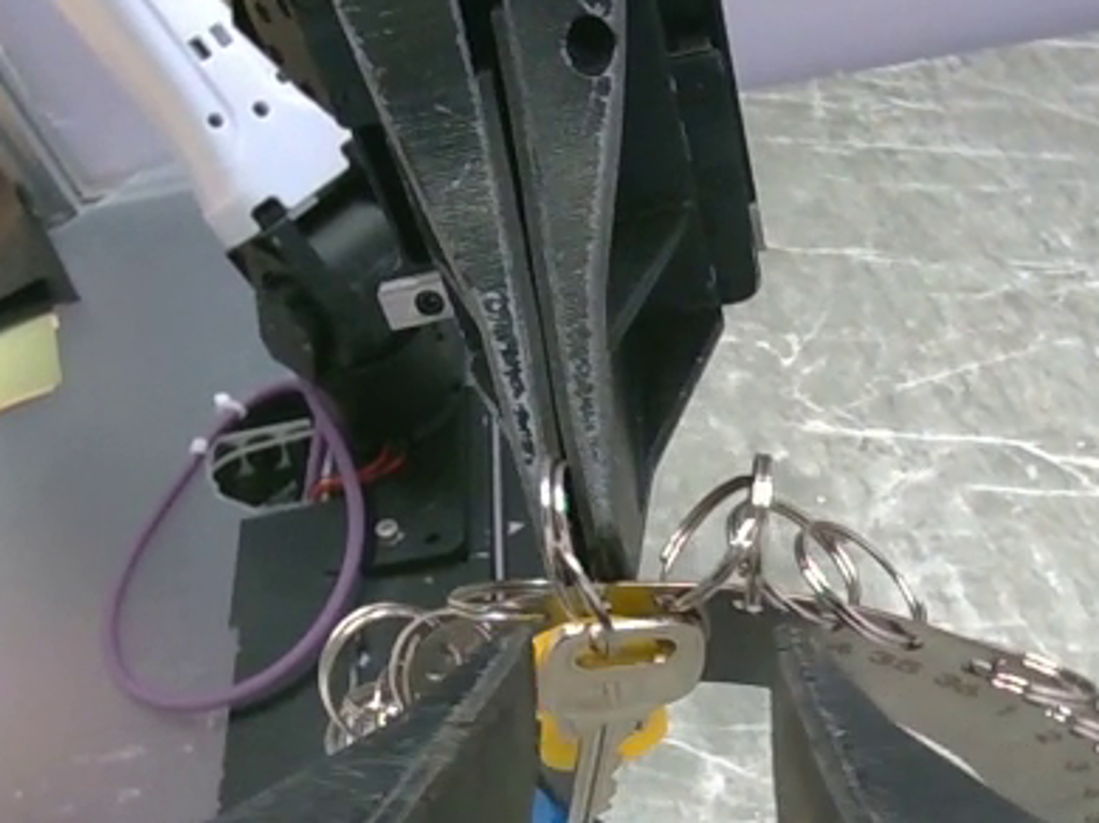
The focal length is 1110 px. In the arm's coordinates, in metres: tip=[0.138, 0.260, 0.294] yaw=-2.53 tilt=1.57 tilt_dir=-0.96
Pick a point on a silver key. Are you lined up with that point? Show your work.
Silver key: at (607, 675)
Spot straight below the gripper: (663, 701)
Gap right in the image ≈ -0.007 m
Gap up in the image ≈ 0.004 m
Image right, in the arm's axes = (cos(yaw), sin(yaw)) = (cos(-2.53), sin(-2.53)) = (-0.819, -0.574)
Image up, in the arm's axes = (-sin(yaw), cos(yaw)) = (0.574, -0.819)
Move = gap right × image right + gap up × image up = -0.007 × (-0.819, -0.574) + 0.004 × (0.574, -0.819) = (0.008, 0.001) m
Target = tip + move = (0.138, 0.260) + (0.008, 0.001) = (0.146, 0.261) m
Length of the move = √(0.008² + 0.001²) = 0.008 m
Lined up (within 0.02 m)? 0.008 < 0.02, so yes
